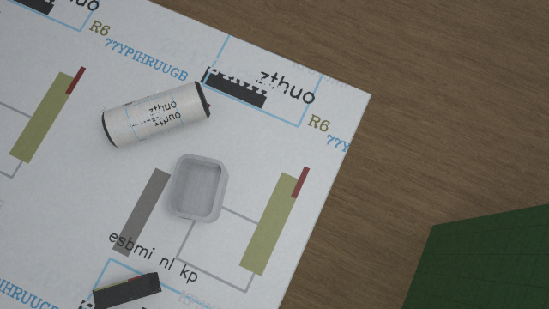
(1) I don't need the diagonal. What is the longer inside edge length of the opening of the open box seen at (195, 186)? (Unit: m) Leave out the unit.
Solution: 0.070
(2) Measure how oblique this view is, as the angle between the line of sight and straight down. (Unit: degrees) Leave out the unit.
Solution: 13
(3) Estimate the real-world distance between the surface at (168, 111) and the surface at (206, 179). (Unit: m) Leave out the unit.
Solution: 0.104
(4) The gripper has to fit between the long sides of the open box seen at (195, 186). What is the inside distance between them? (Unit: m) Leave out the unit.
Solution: 0.054
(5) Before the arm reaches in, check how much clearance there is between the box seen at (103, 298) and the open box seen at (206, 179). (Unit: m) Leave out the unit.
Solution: 0.075
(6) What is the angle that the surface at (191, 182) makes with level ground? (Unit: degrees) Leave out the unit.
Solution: 0
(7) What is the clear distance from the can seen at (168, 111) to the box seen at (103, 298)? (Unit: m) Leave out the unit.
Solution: 0.169
